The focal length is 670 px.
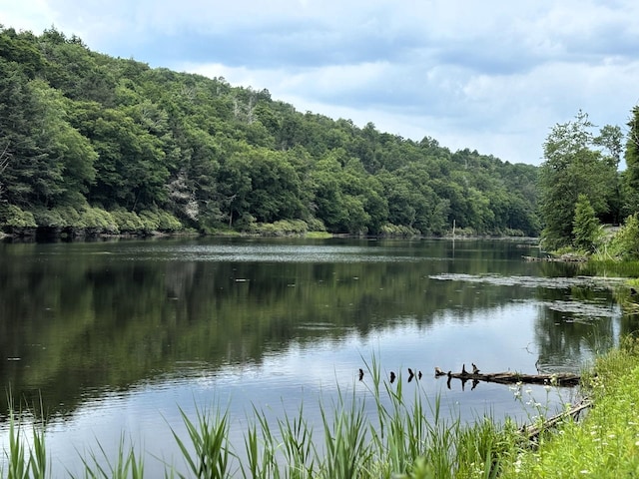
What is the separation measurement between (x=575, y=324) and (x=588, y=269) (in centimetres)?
2697

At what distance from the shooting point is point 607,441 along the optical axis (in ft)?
19.6

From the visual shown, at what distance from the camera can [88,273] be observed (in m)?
34.6

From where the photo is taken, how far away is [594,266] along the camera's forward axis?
49406 millimetres

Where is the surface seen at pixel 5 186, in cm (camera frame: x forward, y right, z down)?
(6912, -3224, -548)

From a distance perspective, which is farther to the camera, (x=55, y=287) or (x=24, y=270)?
(x=24, y=270)

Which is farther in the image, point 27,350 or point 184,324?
point 184,324

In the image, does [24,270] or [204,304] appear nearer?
[204,304]

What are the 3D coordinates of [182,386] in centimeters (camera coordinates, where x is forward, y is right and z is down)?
(1369, -279, 299)

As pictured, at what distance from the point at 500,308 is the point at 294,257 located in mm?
28278

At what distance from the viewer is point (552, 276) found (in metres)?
42.7

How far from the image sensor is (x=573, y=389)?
44.9 ft

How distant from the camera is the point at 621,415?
7598 millimetres

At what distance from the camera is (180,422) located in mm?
11391

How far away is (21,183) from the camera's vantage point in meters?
69.5

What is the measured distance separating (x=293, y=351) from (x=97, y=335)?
18.4 feet

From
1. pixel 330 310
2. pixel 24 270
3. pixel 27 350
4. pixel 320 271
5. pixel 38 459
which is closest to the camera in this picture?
pixel 38 459

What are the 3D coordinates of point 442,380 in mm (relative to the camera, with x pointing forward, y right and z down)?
(15055, 2758, 3159)

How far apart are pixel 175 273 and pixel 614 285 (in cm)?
2359

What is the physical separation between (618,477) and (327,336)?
1548 centimetres

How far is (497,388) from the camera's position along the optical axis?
1437 cm

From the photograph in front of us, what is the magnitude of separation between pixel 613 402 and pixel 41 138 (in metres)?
72.3

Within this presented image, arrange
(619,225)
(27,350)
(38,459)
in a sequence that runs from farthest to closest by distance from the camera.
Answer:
(619,225), (27,350), (38,459)
